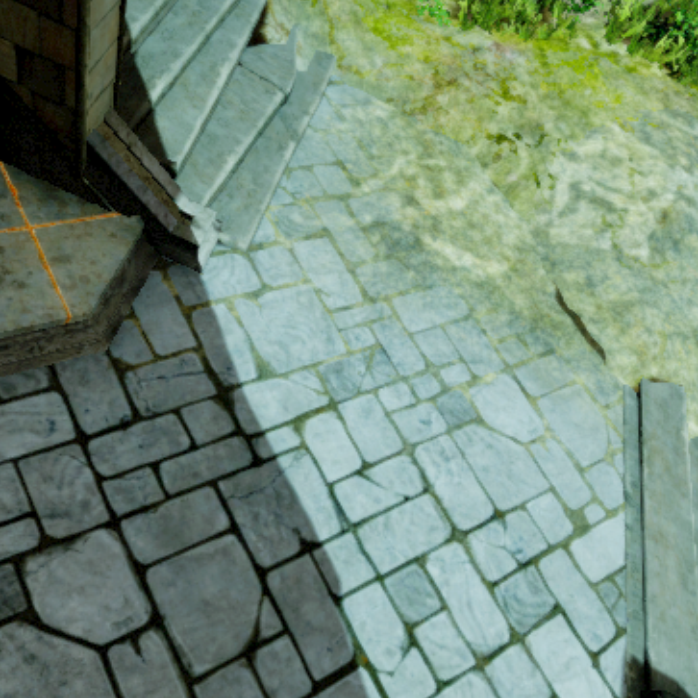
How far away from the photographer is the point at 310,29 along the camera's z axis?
8.55 m

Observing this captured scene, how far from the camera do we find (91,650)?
3764mm

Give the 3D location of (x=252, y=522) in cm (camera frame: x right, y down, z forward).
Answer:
(-77, 139, 472)

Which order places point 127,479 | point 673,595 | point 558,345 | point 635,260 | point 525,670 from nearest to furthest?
1. point 127,479
2. point 525,670
3. point 673,595
4. point 558,345
5. point 635,260

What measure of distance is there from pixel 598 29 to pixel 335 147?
5276 mm

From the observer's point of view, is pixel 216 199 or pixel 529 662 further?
pixel 216 199

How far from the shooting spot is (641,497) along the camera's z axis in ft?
21.3

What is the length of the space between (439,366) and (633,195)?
4166 millimetres

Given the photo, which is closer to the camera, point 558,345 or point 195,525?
point 195,525

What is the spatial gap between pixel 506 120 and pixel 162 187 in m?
5.22

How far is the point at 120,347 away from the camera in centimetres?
511

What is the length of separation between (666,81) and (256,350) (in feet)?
26.6

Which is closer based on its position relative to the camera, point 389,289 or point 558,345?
point 389,289

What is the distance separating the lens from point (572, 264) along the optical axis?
317 inches

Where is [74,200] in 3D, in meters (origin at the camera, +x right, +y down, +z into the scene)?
(-2.43, -1.27, 5.39)

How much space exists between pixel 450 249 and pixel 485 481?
2.91 metres

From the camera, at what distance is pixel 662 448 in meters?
6.96

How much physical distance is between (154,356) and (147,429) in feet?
2.30

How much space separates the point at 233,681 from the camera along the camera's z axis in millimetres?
4014

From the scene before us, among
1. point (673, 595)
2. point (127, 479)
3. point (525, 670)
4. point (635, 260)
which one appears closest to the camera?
point (127, 479)

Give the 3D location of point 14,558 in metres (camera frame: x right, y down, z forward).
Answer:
(-2.31, 1.44, 3.89)

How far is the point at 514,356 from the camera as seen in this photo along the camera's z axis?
22.8 ft

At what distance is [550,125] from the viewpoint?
29.8ft
